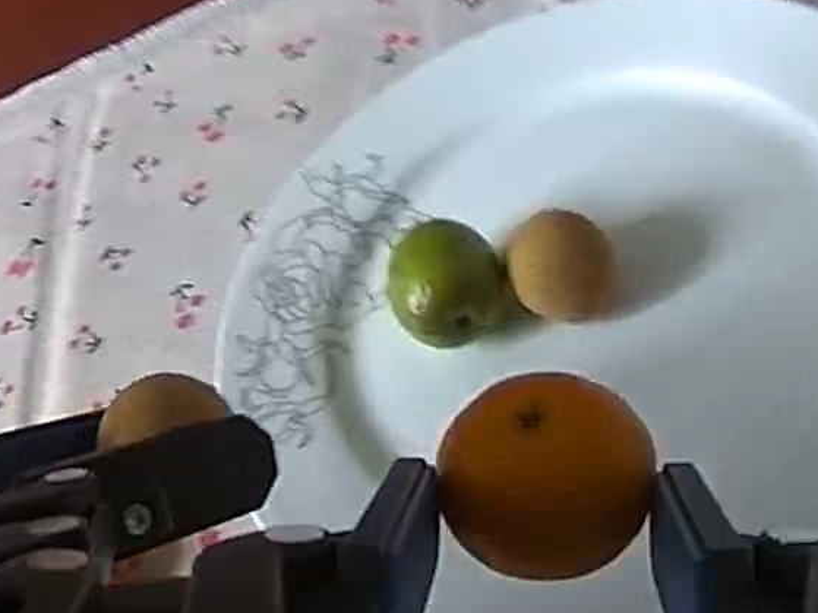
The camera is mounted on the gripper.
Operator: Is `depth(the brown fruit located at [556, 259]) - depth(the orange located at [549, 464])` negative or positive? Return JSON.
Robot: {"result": "positive"}
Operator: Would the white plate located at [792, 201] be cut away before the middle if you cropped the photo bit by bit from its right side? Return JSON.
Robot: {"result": "yes"}
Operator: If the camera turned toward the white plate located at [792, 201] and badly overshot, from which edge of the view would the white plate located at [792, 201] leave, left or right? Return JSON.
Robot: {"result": "left"}
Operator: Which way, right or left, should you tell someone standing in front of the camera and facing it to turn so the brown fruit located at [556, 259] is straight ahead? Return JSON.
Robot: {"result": "left"}
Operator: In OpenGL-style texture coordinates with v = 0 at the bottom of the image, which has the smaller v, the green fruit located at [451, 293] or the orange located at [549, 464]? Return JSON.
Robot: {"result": "the orange"}
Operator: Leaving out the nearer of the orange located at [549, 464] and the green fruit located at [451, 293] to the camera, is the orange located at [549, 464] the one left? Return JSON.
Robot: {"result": "no"}
